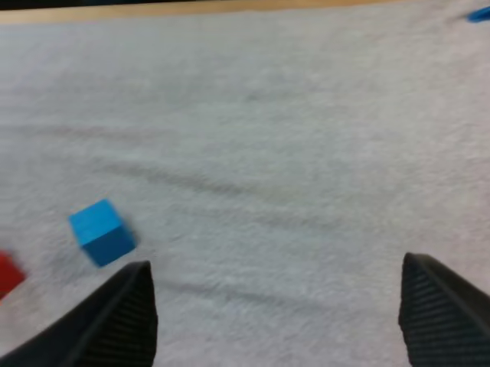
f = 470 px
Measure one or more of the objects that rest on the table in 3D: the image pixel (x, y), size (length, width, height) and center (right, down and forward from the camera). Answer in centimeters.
- blue cube: [98, 228]; [4.2, 4.1, 3.6]; [-12.9, 4.7, 43.1] cm

